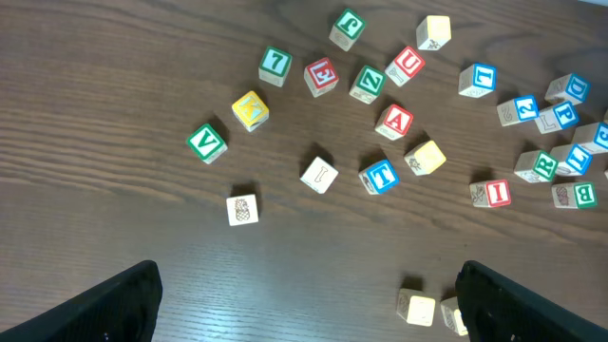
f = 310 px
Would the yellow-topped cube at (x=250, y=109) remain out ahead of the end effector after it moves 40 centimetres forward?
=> No.
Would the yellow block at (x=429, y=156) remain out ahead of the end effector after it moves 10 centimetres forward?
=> Yes.
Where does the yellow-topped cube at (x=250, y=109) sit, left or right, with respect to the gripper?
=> left
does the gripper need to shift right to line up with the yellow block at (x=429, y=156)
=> Yes.
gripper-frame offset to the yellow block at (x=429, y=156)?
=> 14.5 centimetres right / 7.1 centimetres down / 26.2 centimetres forward.
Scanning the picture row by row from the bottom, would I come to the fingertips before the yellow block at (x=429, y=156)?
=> Yes.
